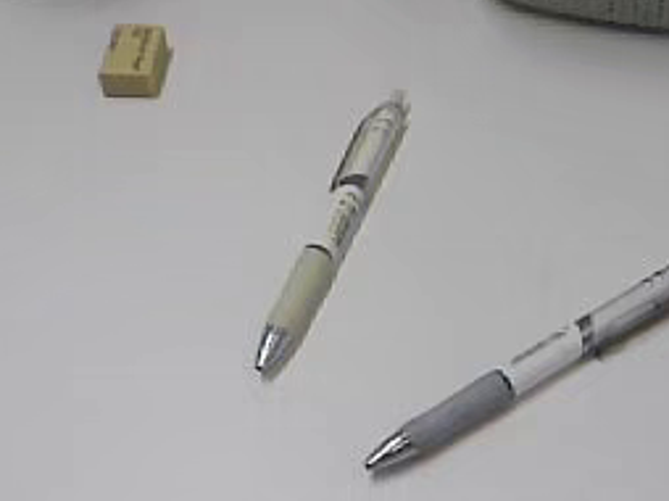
<question>With x growing to the right, is centre_x minus the eraser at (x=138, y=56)'s x less than zero?</question>
<answer>no</answer>
<question>After a vertical flip (top swapped with bottom), which half of the image would the eraser be in, left or right?</question>
<answer>left</answer>
